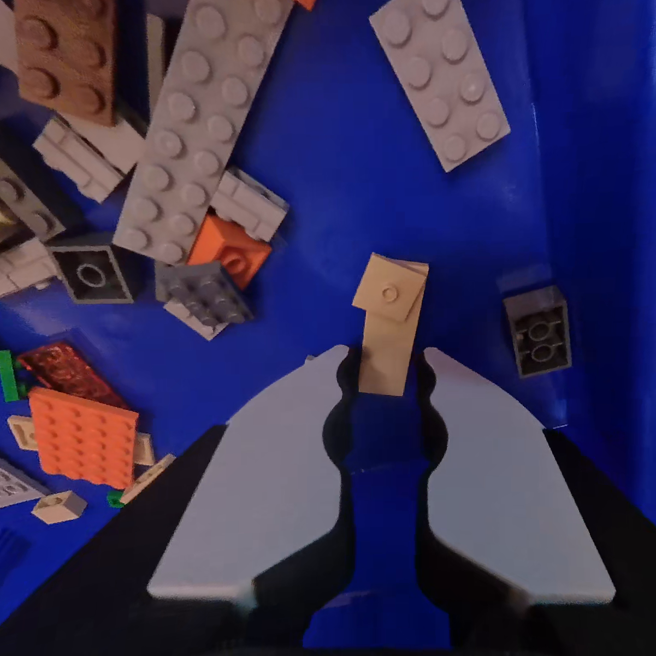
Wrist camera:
<question>How far is pixel (178, 341) from me, looking through this camera?</question>
<answer>15.0cm</answer>
<question>What depth would a depth sensor at the camera report for pixel (264, 177)?</question>
<answer>11.9cm</answer>
<question>Tell me the distance from the camera to pixel (72, 135).</question>
<answer>11.2cm</answer>
<question>What is the depth value of pixel (79, 53)?</question>
<answer>9.9cm</answer>
<question>I'd like to know the distance between pixel (65, 497) and pixel (264, 177).</question>
<answer>16.4cm</answer>
<question>camera distance: pixel (249, 191) less than pixel (65, 497)?</question>
<answer>yes</answer>
